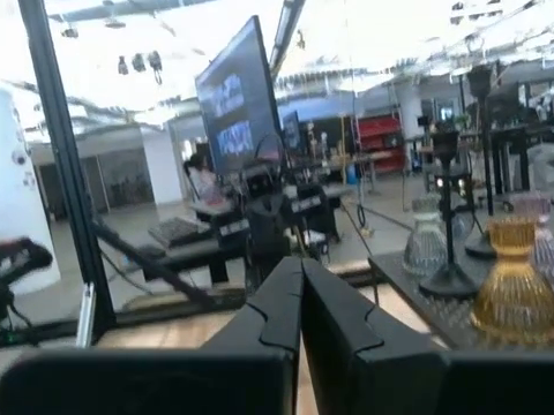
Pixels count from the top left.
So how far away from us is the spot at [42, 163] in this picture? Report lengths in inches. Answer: approximately 156 in
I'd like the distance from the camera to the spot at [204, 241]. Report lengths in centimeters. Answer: approximately 116 cm
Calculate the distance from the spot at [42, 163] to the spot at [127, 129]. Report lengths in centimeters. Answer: approximately 99 cm
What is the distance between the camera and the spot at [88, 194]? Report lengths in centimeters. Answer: approximately 75 cm
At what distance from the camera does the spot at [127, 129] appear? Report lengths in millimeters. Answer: approximately 4415 mm
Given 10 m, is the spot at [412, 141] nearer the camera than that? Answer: yes
